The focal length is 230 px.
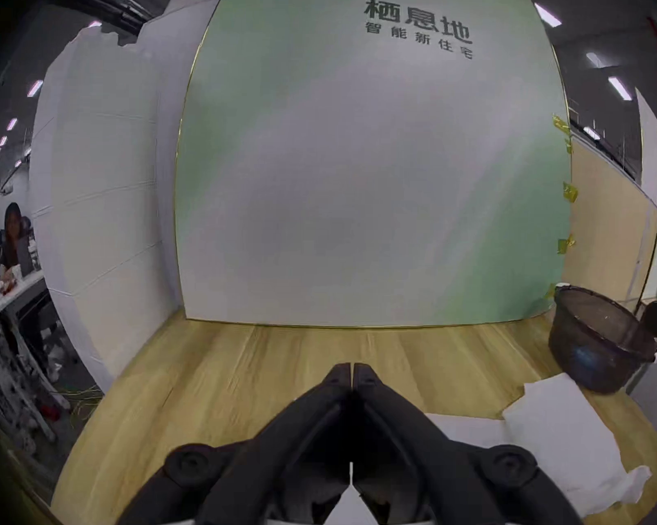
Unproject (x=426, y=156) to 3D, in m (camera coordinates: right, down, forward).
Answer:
(0.212, -0.238, 0.452)

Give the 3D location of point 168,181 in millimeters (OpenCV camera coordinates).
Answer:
(-393, -197, 462)

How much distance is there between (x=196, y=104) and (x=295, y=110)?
249mm

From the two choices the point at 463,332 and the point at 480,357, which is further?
the point at 463,332

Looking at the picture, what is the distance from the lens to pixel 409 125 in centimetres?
43.7

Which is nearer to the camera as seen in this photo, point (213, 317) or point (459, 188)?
point (459, 188)

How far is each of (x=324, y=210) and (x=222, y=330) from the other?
0.368m

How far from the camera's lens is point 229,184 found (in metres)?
0.464

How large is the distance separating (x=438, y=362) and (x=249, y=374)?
0.386m

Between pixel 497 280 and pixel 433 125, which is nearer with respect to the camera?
pixel 433 125

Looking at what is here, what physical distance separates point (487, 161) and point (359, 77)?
0.364 m

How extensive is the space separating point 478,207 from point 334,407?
1.873 feet

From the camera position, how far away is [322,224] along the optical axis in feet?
1.601

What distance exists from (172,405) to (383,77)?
782 millimetres

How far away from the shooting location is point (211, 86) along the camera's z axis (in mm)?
405

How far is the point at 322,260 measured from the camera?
1.660ft

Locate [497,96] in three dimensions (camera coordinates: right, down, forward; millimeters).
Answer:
(438, -457, 405)

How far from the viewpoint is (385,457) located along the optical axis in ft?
0.203

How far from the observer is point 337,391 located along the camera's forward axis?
8.4 cm

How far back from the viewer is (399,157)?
45.5cm

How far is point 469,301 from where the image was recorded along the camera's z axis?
0.531m
